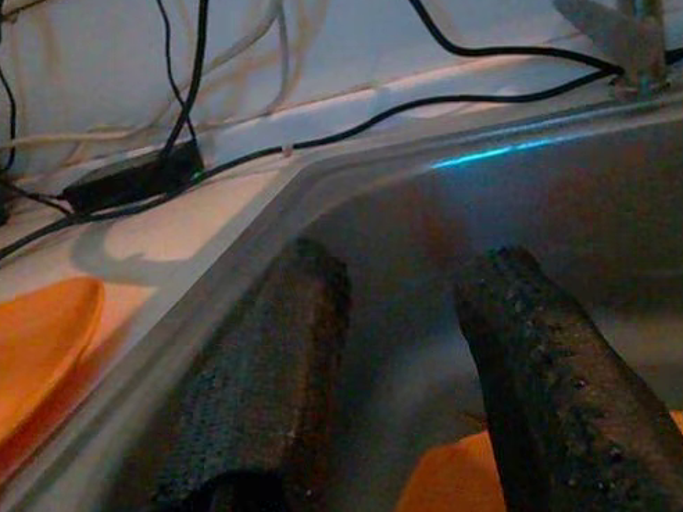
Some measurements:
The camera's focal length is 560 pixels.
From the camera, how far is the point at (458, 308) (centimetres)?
Looks like 9.5 cm.
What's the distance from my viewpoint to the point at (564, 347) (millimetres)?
Looks like 68 mm.
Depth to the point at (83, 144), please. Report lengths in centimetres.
It's about 58.9 cm away.
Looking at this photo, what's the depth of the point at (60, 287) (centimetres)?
Somewhere near 32.8 cm.
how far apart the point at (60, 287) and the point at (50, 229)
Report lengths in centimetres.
I'd say 21.6 cm.
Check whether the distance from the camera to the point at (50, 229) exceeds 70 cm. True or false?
false
